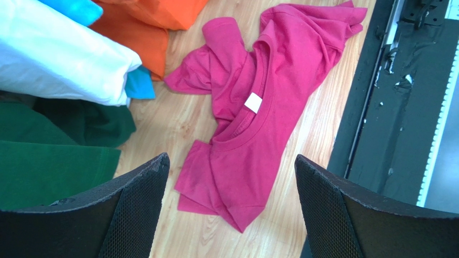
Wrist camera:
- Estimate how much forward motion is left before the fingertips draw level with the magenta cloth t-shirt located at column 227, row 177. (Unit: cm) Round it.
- 11cm
